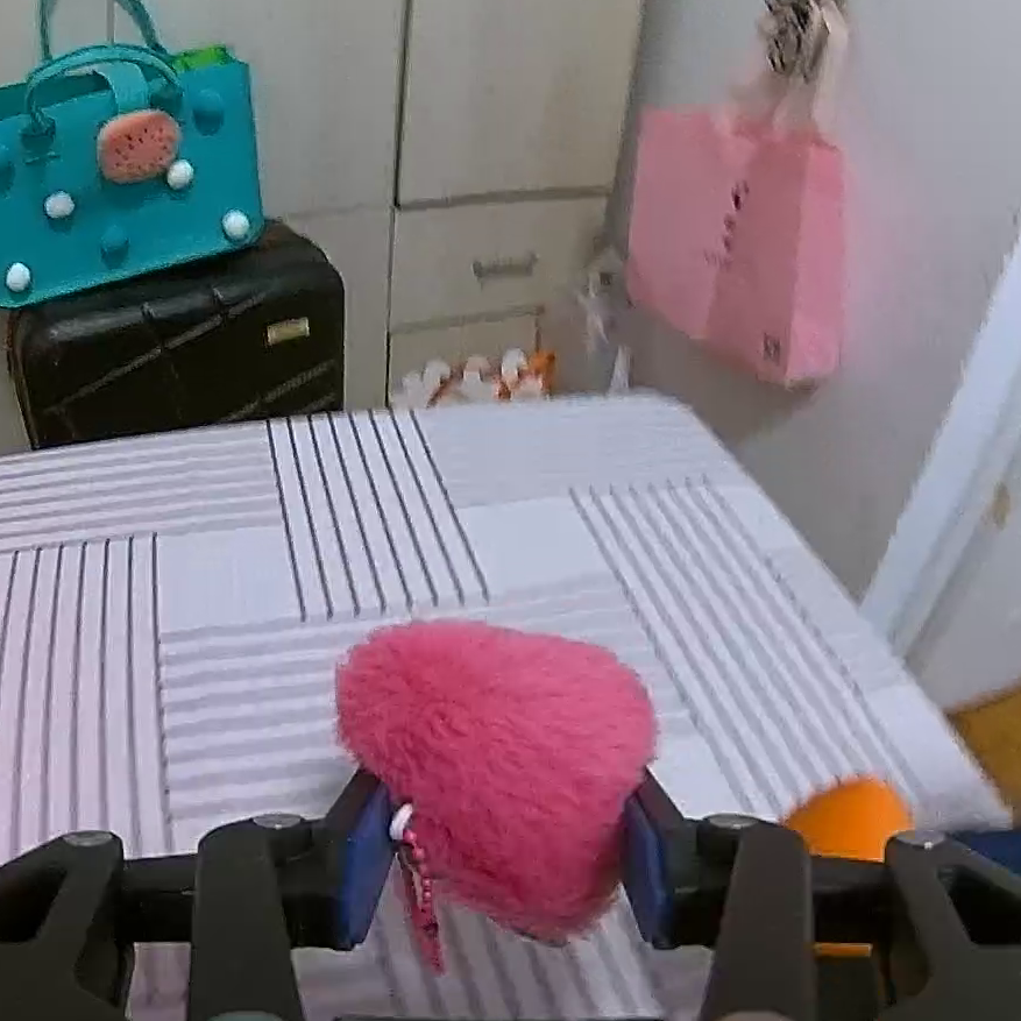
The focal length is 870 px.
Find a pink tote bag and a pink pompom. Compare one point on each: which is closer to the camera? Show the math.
Pink tote bag: pixel (735, 215), depth ≈ 88.4 cm
Pink pompom: pixel (516, 742), depth ≈ 14.1 cm
Comparison: 14.1 < 88.4
Answer: pink pompom
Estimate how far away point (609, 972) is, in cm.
22.6
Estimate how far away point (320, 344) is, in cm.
88.9
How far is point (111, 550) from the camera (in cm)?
32.7
